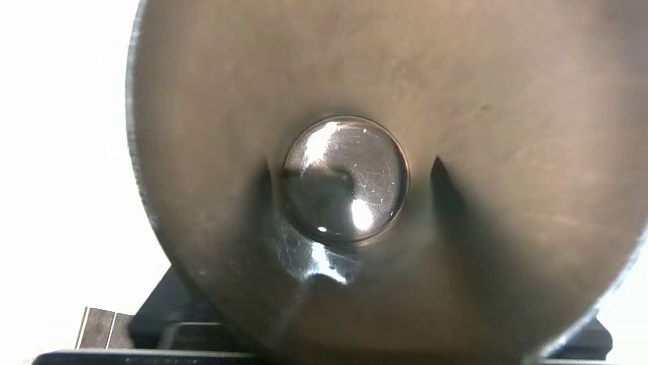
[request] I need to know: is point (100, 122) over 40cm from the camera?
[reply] Nope.
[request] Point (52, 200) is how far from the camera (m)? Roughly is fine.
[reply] 0.15
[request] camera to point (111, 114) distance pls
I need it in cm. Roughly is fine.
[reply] 16
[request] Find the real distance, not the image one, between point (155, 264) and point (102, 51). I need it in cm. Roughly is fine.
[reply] 11
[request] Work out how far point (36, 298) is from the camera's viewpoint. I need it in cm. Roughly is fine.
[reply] 15
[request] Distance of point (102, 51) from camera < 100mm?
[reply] Nope.
